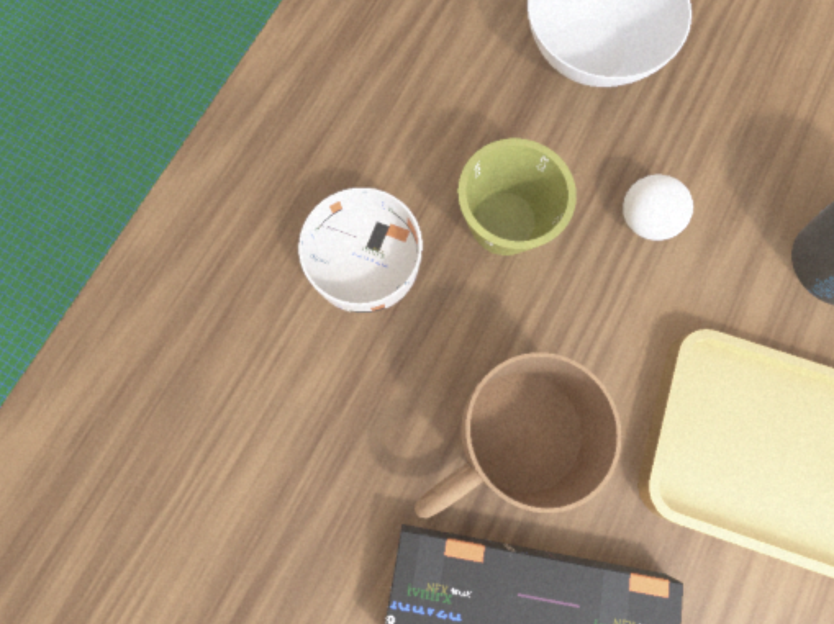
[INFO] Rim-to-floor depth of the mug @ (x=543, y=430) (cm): 7
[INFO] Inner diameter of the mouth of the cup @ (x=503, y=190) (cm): 6
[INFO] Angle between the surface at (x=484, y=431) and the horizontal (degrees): 0
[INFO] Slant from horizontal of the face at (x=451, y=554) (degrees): 0
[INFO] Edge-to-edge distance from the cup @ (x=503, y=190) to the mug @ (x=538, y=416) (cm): 6
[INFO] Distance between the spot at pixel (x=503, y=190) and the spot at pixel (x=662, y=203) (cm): 10
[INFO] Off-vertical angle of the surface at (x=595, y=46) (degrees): 90
